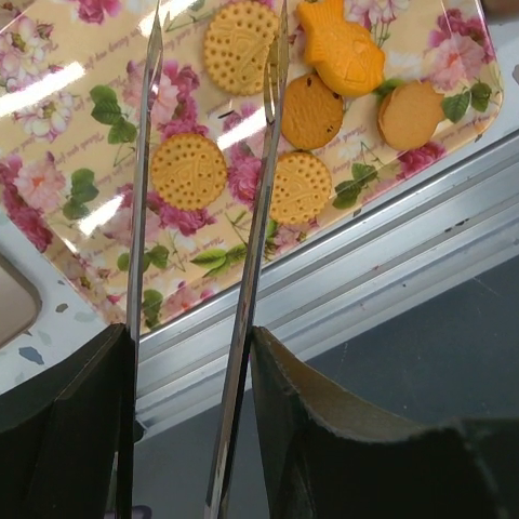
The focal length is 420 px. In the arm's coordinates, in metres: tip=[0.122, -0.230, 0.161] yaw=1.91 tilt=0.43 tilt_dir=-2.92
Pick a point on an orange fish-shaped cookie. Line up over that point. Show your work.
Orange fish-shaped cookie: at (342, 51)
Spot straight below the gripper: (185, 211)
Gap right in the picture: about 0.087 m
Gap up in the picture: about 0.097 m
Picture right, in the arm's axes = (cos(yaw), sin(yaw)) = (cos(1.91), sin(1.91)) = (-0.333, 0.943)
Picture up, in the arm's axes = (-sin(yaw), cos(yaw)) = (-0.943, -0.333)
Move = gap right * picture right + gap up * picture up = 0.087 * (-0.333, 0.943) + 0.097 * (-0.943, -0.333) = (-0.120, 0.050) m
Target = tip + move = (0.122, -0.230) + (-0.120, 0.050) = (0.002, -0.180) m
Length of the move = sqrt((-0.120)^2 + 0.050^2) = 0.130 m
Lined up already (within 0.02 m)? 0.130 >= 0.02, so no
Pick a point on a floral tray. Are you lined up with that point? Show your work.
Floral tray: at (27, 89)
Spot straight below the gripper: (185, 211)
Gap right in the picture: about -0.091 m
Gap up in the picture: about 0.077 m
Picture right, in the arm's axes = (cos(yaw), sin(yaw)) = (cos(1.91), sin(1.91)) = (-0.333, 0.943)
Picture up, in the arm's axes = (-sin(yaw), cos(yaw)) = (-0.943, -0.333)
Move = gap right * picture right + gap up * picture up = -0.091 * (-0.333, 0.943) + 0.077 * (-0.943, -0.333) = (-0.042, -0.111) m
Target = tip + move = (0.122, -0.230) + (-0.042, -0.111) = (0.080, -0.341) m
Length of the move = sqrt((-0.042)^2 + (-0.111)^2) = 0.119 m
Lined up (within 0.02 m)? 0.119 >= 0.02, so no
